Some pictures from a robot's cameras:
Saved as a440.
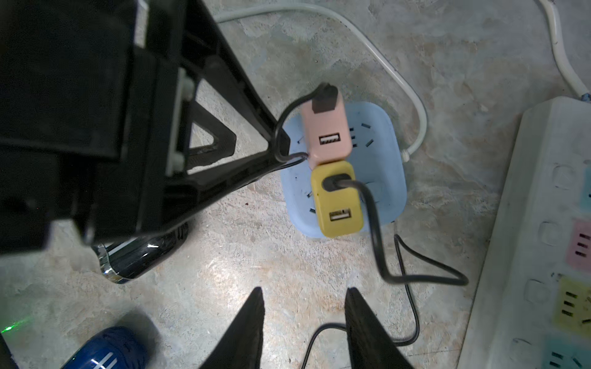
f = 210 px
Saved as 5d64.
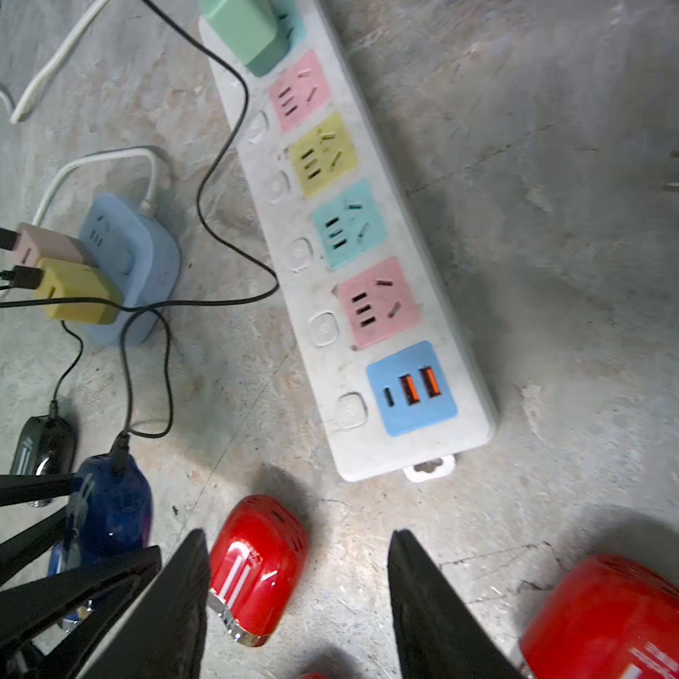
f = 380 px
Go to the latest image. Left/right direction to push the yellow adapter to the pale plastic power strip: right.
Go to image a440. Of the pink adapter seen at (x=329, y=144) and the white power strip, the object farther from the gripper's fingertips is the white power strip.
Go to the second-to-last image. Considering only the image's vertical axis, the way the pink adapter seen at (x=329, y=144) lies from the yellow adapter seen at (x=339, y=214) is up.
